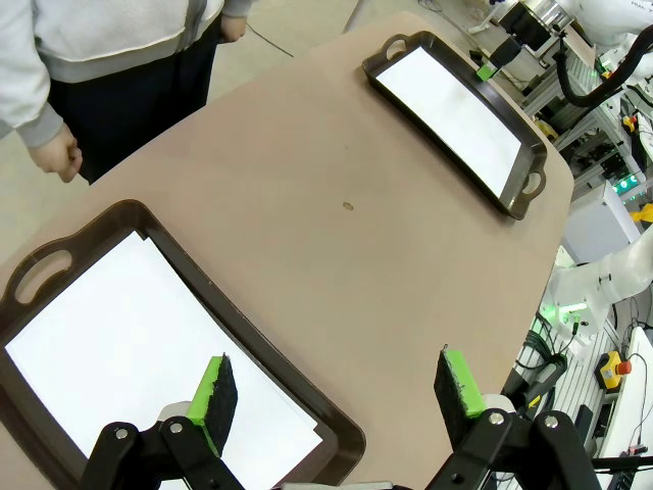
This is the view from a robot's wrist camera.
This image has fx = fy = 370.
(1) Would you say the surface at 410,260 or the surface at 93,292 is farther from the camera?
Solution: The surface at 410,260
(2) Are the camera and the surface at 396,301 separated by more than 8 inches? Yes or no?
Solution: Yes
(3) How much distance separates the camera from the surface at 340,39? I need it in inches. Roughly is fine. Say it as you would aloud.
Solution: Twenty-five inches
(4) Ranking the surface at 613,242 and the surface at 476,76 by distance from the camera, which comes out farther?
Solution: The surface at 613,242
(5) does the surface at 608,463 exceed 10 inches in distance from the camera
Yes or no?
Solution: Yes
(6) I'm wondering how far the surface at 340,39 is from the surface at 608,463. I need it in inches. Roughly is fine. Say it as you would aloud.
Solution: Thirty-seven inches
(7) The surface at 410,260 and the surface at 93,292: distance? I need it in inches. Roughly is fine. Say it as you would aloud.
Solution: Sixteen inches
